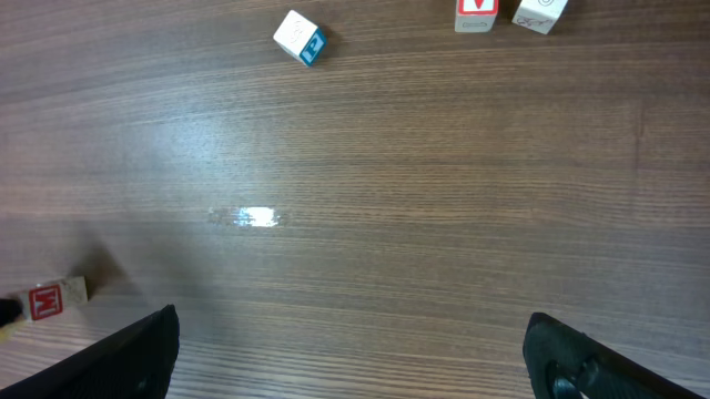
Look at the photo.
fingertip-to-blue-marked cube at (300, 37) lateral offset: left: 47 mm
Vertical direction from the gripper's centerline to the blue-marked cube at (300, 37) in wrist view: up
the cream cube at (482, 18) lateral side vs the fingertips: right
